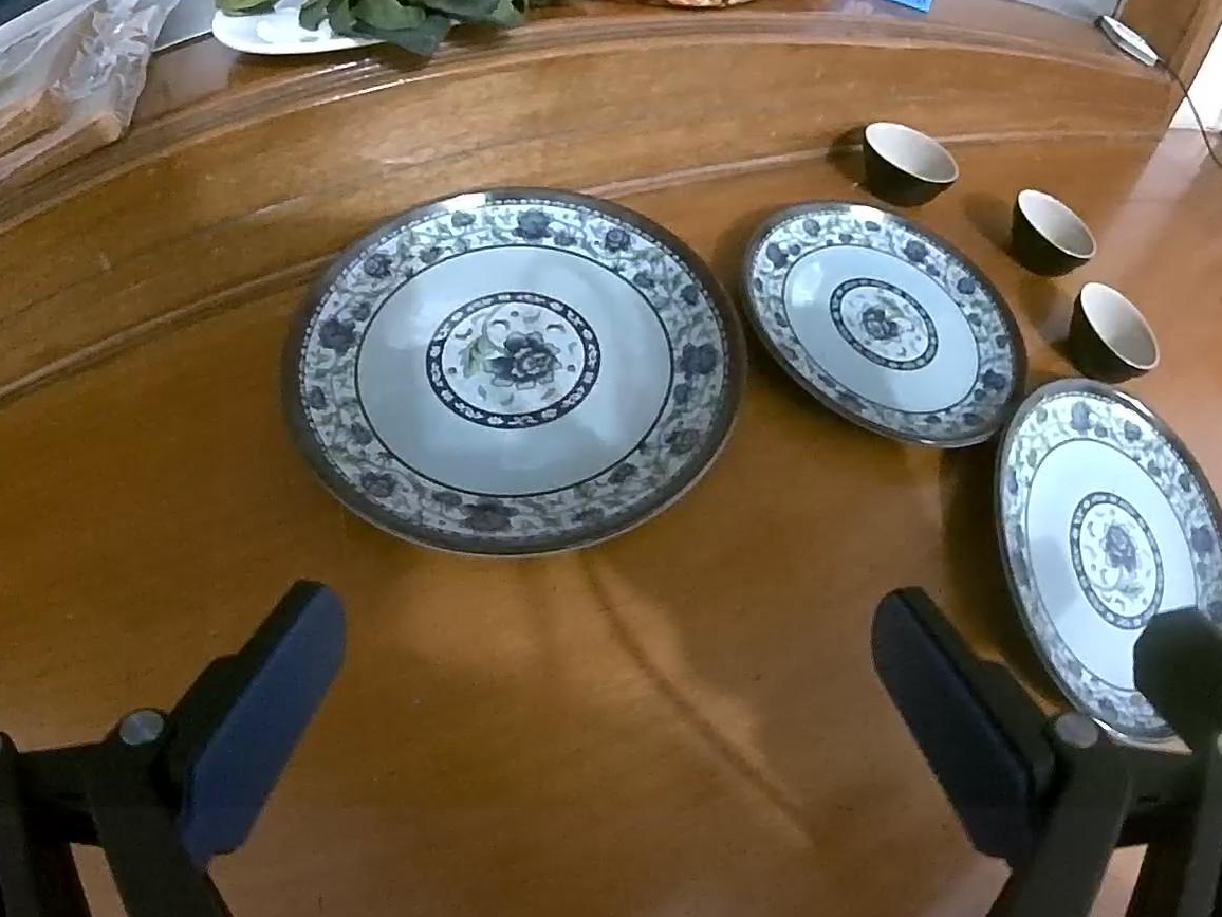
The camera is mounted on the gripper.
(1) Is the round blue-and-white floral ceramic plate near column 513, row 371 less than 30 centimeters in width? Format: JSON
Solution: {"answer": true}
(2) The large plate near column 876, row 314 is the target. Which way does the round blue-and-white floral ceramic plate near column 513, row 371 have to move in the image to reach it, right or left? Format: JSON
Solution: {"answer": "right"}
